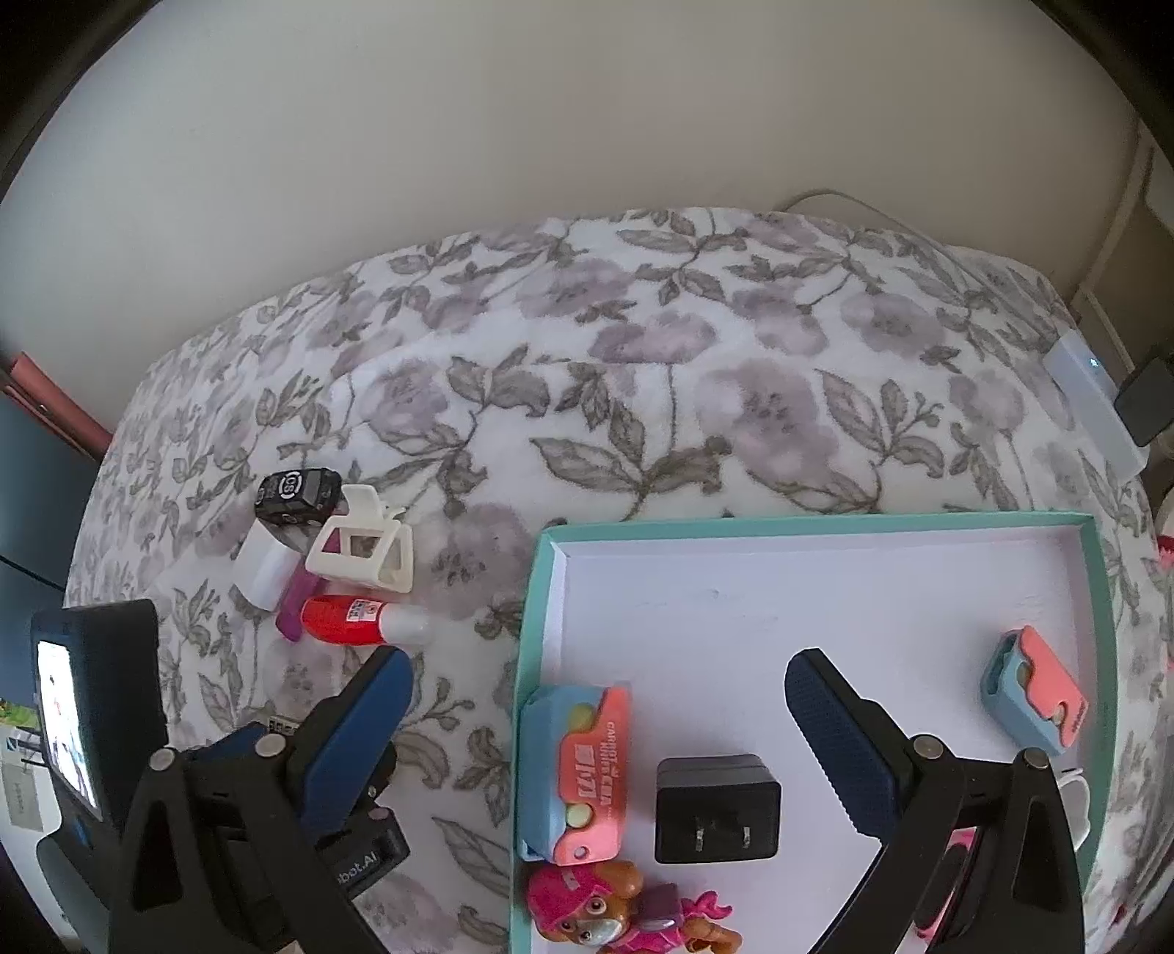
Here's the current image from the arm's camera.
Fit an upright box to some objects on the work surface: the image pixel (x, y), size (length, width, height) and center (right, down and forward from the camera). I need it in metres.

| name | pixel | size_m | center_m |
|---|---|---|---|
| small black box | [722, 809] | [0.037, 0.031, 0.054] | [0.043, 0.108, 0.121] |
| red bottle | [334, 618] | [0.072, 0.022, 0.020] | [-0.108, 0.069, 0.194] |
| cream plastic hair clip | [389, 566] | [0.049, 0.047, 0.028] | [-0.111, 0.031, 0.209] |

